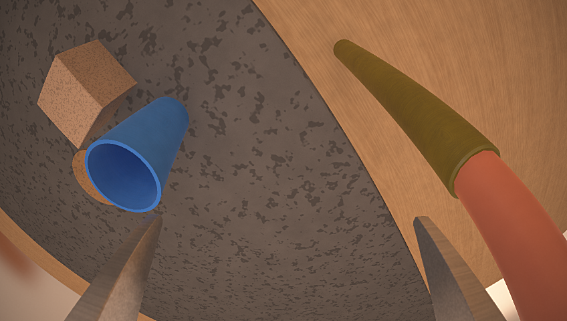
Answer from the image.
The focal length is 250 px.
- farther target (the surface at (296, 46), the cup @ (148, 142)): surface at (296, 46)
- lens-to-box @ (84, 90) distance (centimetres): 14.8
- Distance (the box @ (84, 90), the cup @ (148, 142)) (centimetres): 7.7
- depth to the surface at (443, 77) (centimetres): 95.6
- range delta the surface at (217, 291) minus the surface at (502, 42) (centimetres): -36.8
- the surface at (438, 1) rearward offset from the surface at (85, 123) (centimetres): 59.5
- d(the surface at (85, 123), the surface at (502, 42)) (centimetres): 153.0
